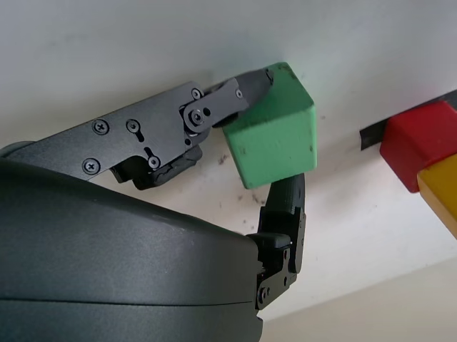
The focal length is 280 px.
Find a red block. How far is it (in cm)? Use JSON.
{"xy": [419, 138], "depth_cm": 19.8}
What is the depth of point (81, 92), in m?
0.148
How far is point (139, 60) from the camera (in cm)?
14.3
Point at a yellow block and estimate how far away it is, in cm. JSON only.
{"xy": [437, 179], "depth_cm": 18.6}
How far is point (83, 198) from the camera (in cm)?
5.1
